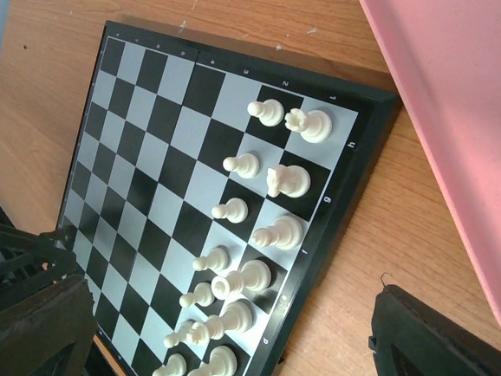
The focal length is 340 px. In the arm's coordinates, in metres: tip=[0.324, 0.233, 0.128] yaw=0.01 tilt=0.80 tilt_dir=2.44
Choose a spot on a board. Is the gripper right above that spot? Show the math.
Board: pixel (166, 115)
Where the gripper would land: (367, 249)
Gap right in the image ~ -0.145 m
Gap up in the image ~ 0.090 m
Image right, in the arm's axes = (cos(yaw), sin(yaw)) = (cos(0.01), sin(0.01)) = (1.000, 0.010)
Image up, in the arm's axes = (-sin(yaw), cos(yaw)) = (-0.010, 1.000)
Move = gap right * image right + gap up * image up = -0.145 * (1.000, 0.010) + 0.090 * (-0.010, 1.000) = (-0.146, 0.089) m
Goal = tip + move = (0.324, 0.233) + (-0.146, 0.089) = (0.178, 0.322) m
Length of the move = sqrt((-0.146)**2 + 0.089**2) = 0.171 m
Lined up (within 0.02 m)? 0.171 >= 0.02, so no
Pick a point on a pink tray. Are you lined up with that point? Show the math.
Pink tray: pixel (440, 23)
Where the gripper would land: (367, 249)
Gap right in the image ~ 0.037 m
Gap up in the image ~ 0.114 m
Image right, in the arm's axes = (cos(yaw), sin(yaw)) = (cos(0.01), sin(0.01)) = (1.000, 0.010)
Image up, in the arm's axes = (-sin(yaw), cos(yaw)) = (-0.010, 1.000)
Move = gap right * image right + gap up * image up = 0.037 * (1.000, 0.010) + 0.114 * (-0.010, 1.000) = (0.036, 0.114) m
Goal = tip + move = (0.324, 0.233) + (0.036, 0.114) = (0.360, 0.347) m
Length of the move = sqrt(0.036**2 + 0.114**2) = 0.120 m
Lined up (within 0.02 m)? 0.120 >= 0.02, so no
